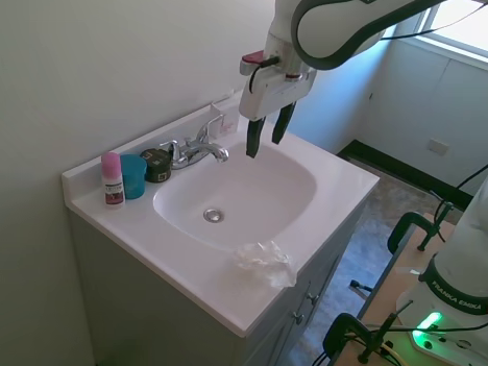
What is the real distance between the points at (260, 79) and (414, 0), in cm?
24.6
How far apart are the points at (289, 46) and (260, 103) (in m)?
0.10
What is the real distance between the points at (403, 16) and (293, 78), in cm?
23.1
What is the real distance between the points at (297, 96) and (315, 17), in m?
0.25
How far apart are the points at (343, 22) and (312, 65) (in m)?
0.07
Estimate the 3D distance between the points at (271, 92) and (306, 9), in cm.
16.8
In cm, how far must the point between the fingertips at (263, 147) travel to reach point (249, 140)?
6.3
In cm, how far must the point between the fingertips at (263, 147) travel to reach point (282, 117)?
7.0
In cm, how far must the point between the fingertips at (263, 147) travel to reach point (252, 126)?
8.8
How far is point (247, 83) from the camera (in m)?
0.67
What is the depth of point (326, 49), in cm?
54.1
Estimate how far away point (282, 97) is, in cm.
72.9
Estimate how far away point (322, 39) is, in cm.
53.5
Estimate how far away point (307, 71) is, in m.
0.69
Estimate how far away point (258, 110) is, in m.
0.68
